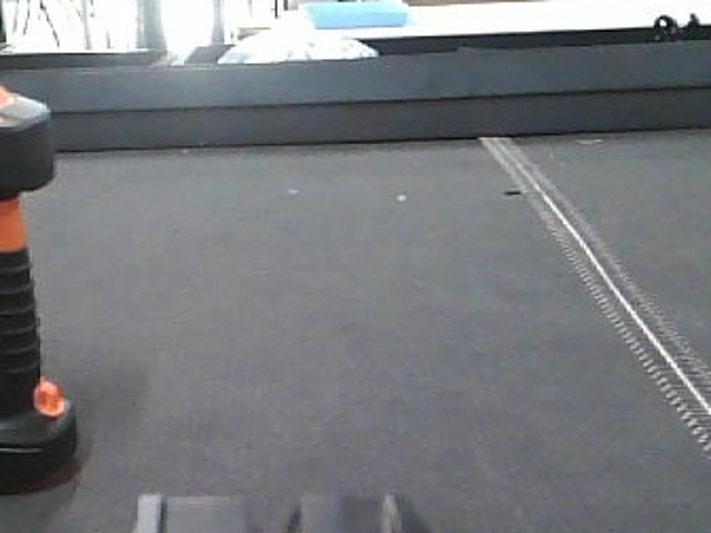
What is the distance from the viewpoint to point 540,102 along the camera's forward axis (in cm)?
101.2

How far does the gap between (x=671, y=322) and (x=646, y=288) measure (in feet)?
0.169

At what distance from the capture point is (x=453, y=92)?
100.4 centimetres

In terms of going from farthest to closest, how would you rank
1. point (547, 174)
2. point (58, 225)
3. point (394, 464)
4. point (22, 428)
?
point (547, 174), point (58, 225), point (394, 464), point (22, 428)

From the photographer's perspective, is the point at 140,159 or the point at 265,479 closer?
the point at 265,479

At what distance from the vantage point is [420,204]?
0.812 metres

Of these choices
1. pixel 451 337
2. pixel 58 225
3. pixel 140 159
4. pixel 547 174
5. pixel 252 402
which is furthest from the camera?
pixel 140 159

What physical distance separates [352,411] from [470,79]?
23.03 inches

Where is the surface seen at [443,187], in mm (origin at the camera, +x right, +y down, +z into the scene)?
(70, -64, 856)

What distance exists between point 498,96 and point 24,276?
693mm

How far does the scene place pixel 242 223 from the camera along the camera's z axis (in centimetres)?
77.3

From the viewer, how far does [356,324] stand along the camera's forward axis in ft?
1.910

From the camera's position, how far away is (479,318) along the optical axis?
593mm

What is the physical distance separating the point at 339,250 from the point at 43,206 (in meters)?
0.270

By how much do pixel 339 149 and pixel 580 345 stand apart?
479 millimetres

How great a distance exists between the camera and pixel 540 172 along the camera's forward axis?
889mm

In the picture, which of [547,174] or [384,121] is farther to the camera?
[384,121]

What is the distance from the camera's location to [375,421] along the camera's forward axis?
47.1cm

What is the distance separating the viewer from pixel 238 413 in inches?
18.74

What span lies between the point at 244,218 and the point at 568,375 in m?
0.335

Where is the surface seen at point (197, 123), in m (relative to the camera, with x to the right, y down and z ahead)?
(-0.152, -0.137, 1.001)

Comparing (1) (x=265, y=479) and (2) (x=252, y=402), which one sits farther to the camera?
(2) (x=252, y=402)

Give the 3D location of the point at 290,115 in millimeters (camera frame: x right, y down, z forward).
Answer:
(-62, -145, 1003)
